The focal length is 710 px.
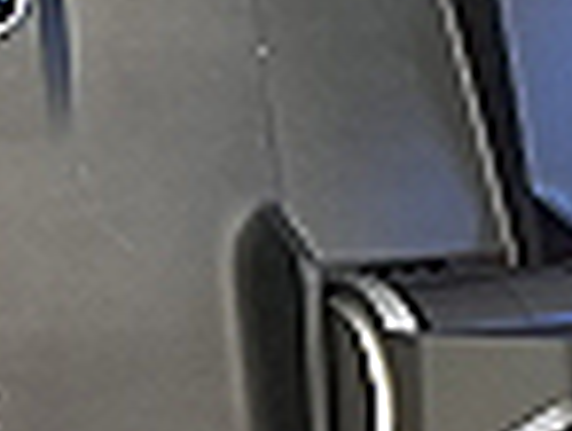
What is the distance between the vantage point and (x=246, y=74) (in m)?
0.472

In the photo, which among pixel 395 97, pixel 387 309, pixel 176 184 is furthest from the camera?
pixel 395 97

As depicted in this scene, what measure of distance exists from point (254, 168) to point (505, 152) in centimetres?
20.8

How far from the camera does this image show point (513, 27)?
0.565m

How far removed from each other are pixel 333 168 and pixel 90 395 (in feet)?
0.767

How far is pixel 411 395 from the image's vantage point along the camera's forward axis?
1.184ft

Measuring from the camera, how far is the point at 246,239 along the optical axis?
0.440 m

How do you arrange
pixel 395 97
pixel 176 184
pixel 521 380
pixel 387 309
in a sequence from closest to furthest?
pixel 521 380 → pixel 387 309 → pixel 176 184 → pixel 395 97

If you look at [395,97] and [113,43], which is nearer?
[113,43]

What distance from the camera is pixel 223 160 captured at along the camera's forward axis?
45.1 centimetres

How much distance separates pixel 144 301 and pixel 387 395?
149 millimetres

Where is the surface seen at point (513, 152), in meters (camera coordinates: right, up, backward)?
(0.166, 0.045, -0.552)

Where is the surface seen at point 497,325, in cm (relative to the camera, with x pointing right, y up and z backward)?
(11.0, -5.9, -38.5)

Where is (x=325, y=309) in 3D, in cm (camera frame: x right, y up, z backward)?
(2.1, -5.3, -40.3)

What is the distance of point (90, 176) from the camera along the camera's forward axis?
1.387 feet

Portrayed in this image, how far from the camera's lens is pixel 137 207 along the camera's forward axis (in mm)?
426

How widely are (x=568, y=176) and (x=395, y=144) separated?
0.422 feet

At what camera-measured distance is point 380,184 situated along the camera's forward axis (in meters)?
0.526

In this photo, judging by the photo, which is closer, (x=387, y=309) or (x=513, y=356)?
(x=513, y=356)

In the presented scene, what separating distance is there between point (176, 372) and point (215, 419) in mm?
36

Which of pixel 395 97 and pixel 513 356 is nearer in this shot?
pixel 513 356

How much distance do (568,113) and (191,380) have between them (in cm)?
35.2

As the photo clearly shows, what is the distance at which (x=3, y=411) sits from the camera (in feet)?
1.234
